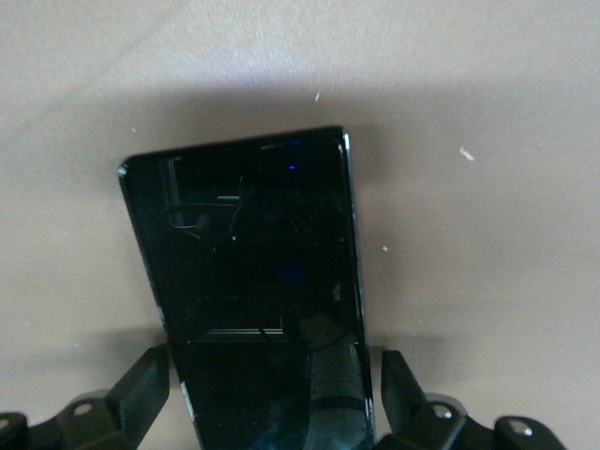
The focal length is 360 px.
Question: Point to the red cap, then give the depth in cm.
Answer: No red cap in this image.

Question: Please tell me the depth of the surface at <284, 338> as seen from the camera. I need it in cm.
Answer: 12.7 centimeters.

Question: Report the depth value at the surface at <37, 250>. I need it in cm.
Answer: 13.0 centimeters.

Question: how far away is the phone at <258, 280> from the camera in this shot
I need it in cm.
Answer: 12.0 centimeters.

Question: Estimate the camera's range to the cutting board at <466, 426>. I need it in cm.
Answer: Not visible.

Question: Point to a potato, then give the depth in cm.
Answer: Not found.

